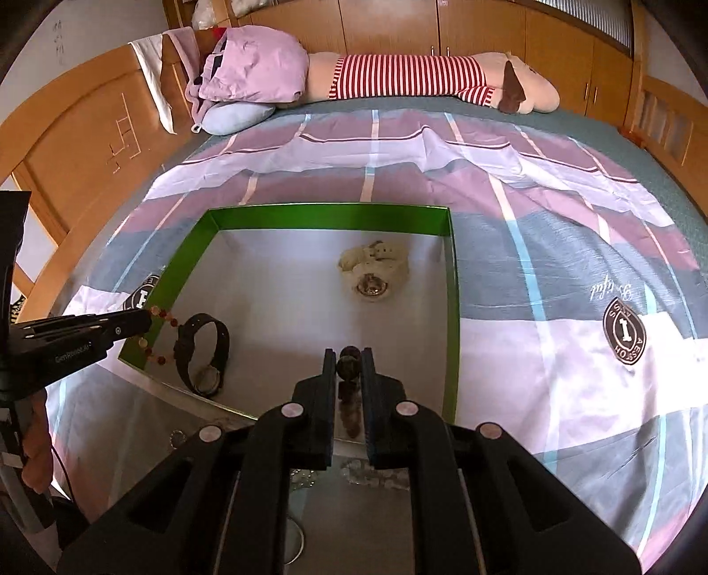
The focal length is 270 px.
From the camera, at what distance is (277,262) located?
1.053 ft

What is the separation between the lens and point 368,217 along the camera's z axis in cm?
26.4

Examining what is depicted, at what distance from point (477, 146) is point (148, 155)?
0.852 metres

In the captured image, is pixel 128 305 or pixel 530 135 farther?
pixel 530 135

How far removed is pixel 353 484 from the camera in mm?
171

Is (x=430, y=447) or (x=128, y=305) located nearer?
(x=430, y=447)

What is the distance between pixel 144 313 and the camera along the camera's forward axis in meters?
0.173

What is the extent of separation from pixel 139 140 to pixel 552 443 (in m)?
1.002

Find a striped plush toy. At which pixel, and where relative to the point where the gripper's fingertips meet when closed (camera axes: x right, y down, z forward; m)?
(420, 79), offset (0.233, -0.727, 0.552)

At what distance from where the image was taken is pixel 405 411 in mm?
77

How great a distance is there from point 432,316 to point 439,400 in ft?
0.266

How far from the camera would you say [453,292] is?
19.2cm

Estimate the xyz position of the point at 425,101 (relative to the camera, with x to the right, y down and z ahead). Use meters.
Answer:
(0.241, -0.591, 0.689)

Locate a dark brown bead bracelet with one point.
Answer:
(347, 369)

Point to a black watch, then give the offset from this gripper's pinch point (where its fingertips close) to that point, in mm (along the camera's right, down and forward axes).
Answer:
(201, 354), offset (-159, 33, 127)

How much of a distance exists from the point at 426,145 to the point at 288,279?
1.197ft

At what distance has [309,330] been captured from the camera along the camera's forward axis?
0.855 ft

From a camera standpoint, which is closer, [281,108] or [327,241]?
[327,241]

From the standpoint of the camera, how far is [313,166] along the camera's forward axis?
1.505 feet

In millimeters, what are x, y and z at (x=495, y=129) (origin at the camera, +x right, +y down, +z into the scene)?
(354, -386, 507)
